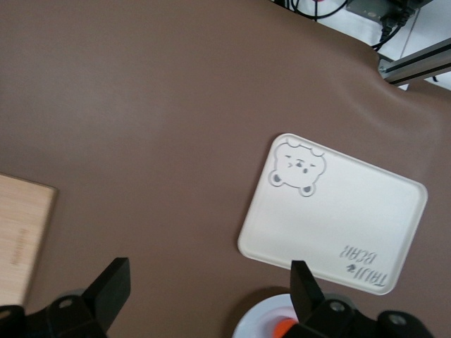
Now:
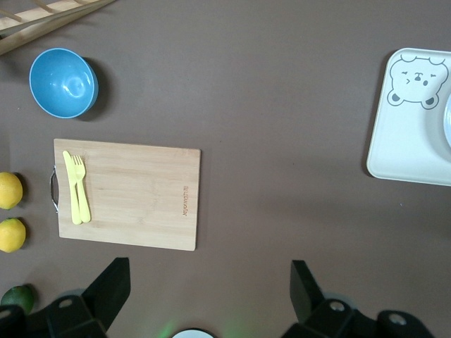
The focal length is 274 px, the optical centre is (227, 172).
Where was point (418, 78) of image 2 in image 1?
[300, 165]
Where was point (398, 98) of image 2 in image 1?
[279, 180]
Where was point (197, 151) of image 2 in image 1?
[50, 189]
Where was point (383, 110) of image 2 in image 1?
[263, 189]
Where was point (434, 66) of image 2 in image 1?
[314, 157]
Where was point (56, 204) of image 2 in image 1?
out of view
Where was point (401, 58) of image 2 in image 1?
[286, 142]
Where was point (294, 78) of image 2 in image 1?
[179, 135]
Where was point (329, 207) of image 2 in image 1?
[193, 280]
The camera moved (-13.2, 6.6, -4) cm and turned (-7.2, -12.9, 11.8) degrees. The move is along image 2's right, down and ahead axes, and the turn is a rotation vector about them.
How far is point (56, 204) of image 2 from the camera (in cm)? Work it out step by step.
Match in image 1: out of view, so can't triangulate
Depth by eye ≈ 64.1 cm
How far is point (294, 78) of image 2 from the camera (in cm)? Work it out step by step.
Match in image 1: (179, 135)
Lens distortion: small
Without the rotation = (179, 135) rotated by (7.2, 12.9, -11.8) degrees = (230, 105)
Parallax in x = 230 − 294 = -64 px
Pixels from centre = 230 − 227 = 3 px
Depth = (focal length × move right − pixels from centre × move ahead) ÷ parallax = (274 × (-13.2) − 3 × (-4)) ÷ (-64) = (-3616.8 − (-12)) ÷ (-64) = -3604.8 ÷ (-64) = 56.3 cm
